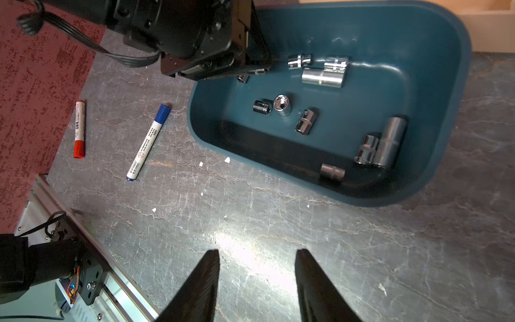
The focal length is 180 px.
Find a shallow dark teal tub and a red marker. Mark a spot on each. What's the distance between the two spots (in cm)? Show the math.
Shallow dark teal tub: at (405, 41), depth ≈ 17.0 cm
Red marker: at (81, 104), depth ≈ 45.7 cm
Difference across the image ≈ 58.1 cm
Depth difference = 45.7 − 17.0 = 28.7 cm
Total distance = √(difference across the image² + depth difference²) = √(58.1² + 28.7²) = 64.8 cm
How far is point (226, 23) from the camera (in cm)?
13.0
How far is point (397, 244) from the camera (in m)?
0.176
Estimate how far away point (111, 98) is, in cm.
42.5
